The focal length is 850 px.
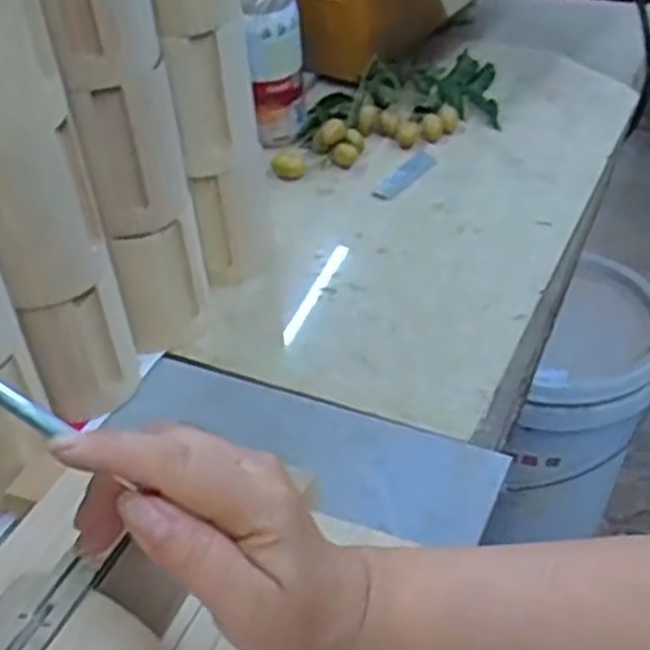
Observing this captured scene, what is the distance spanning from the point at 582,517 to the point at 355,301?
28.59 inches

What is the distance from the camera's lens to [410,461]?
1.731 ft

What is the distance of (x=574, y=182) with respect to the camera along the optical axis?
2.475ft

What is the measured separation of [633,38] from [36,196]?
0.664 m

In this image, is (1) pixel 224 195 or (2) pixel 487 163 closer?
(1) pixel 224 195

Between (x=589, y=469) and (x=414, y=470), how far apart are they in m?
0.666

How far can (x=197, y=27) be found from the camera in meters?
0.553

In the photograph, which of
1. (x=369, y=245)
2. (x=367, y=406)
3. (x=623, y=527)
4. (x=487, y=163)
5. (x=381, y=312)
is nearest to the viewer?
(x=367, y=406)

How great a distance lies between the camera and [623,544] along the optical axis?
34.2cm

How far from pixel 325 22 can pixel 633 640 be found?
0.704 m

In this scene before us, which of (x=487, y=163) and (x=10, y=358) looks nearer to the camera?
(x=10, y=358)

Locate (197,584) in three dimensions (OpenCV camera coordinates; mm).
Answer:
(-42, 86, 278)

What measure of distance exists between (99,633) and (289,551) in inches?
3.71

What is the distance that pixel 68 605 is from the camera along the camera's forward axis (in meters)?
0.324

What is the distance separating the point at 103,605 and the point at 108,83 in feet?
0.985

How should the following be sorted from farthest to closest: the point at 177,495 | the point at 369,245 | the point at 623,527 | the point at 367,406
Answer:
the point at 623,527
the point at 369,245
the point at 367,406
the point at 177,495

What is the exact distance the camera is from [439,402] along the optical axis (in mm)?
567

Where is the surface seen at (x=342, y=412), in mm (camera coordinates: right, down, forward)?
(11, 58, 562)

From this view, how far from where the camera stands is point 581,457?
109.1 centimetres

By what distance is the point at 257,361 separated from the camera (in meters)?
0.602

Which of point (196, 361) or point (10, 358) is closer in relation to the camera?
point (10, 358)

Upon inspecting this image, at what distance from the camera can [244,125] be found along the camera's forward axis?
0.632m

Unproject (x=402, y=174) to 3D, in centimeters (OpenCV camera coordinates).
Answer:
(6.9, -13.2, 76.2)
